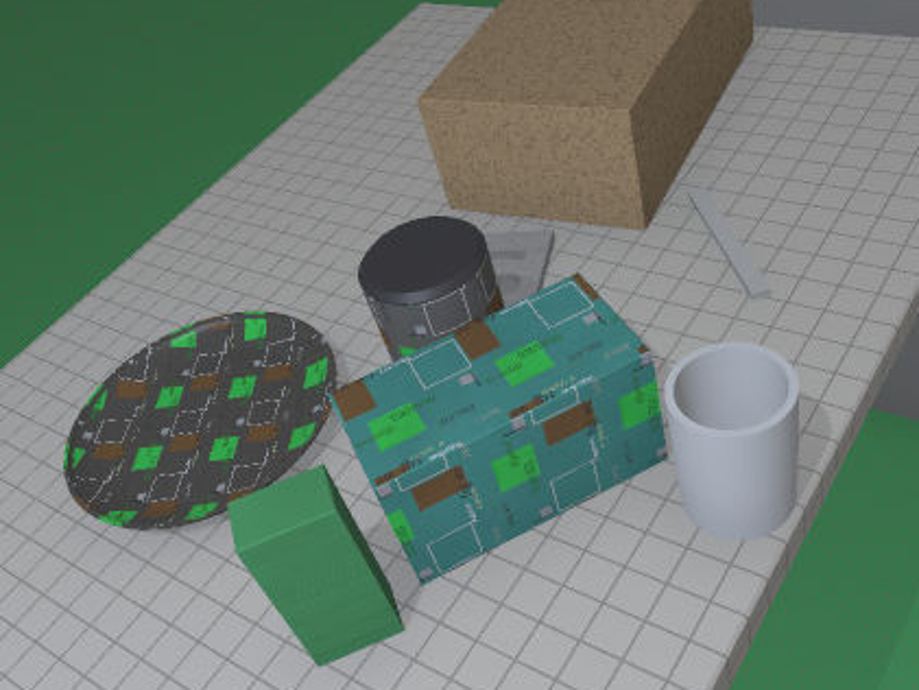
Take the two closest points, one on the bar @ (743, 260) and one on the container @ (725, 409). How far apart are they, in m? 0.121
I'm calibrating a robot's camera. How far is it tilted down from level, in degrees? 41
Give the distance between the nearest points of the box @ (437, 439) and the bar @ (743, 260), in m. 0.109
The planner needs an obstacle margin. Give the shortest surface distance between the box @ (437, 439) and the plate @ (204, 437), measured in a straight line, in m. 0.050
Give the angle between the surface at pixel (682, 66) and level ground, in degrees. 90
